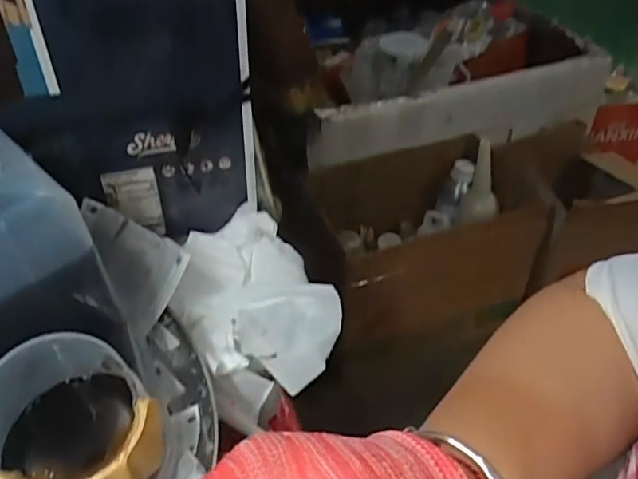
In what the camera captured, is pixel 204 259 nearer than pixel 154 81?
No

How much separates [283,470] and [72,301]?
0.740 ft

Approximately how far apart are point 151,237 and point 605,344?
34.8cm

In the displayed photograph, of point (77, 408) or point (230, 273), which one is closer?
point (77, 408)

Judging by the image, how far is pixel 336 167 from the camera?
1261mm

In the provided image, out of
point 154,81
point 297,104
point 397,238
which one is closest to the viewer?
point 154,81

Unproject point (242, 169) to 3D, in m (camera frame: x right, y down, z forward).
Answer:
(-0.072, -0.066, 0.530)

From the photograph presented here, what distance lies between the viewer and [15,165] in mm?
341

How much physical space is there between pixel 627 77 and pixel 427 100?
3.974 feet

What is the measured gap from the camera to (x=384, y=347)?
1.133 meters

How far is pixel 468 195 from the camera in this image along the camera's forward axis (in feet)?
4.285

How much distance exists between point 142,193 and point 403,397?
0.842 metres

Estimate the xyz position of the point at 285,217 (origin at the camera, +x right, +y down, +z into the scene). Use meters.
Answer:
(-0.065, -0.042, 1.071)

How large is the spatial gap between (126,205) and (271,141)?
749 millimetres

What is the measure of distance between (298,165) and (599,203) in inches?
25.45

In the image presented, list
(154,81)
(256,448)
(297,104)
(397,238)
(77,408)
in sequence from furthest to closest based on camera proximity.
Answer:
(397,238) → (297,104) → (154,81) → (77,408) → (256,448)

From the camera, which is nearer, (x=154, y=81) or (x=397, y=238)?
(x=154, y=81)

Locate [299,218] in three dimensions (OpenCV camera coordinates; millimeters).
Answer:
(-36, -39, 1038)

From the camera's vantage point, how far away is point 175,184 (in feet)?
1.700

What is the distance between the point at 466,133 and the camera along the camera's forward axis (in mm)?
1403

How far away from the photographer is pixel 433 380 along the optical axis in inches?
46.90

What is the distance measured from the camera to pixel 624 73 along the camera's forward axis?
203.3 centimetres

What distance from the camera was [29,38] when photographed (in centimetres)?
39.8
